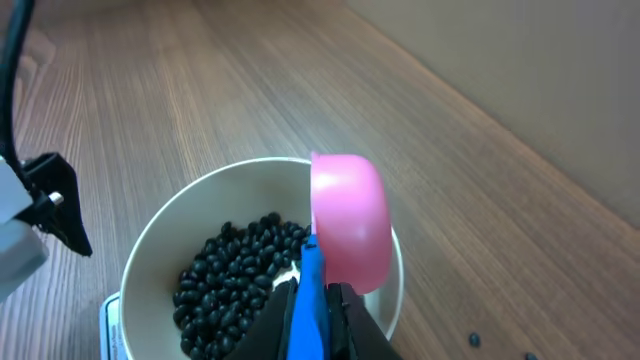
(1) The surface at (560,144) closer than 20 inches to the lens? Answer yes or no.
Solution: yes
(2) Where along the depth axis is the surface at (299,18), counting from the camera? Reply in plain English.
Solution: Measured from the camera, the surface at (299,18) is 24.4 inches away.
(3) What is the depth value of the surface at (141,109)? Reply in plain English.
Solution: The depth at the surface at (141,109) is 18.4 inches.
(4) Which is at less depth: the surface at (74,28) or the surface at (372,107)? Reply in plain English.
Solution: In this photo, of the surface at (74,28) and the surface at (372,107), the one closer to the camera is the surface at (372,107).
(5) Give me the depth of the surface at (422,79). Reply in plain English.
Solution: As far as I can tell, the surface at (422,79) is 18.8 inches from the camera.
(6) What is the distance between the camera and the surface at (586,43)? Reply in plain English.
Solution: In camera coordinates, the surface at (586,43) has a depth of 11.7 inches.
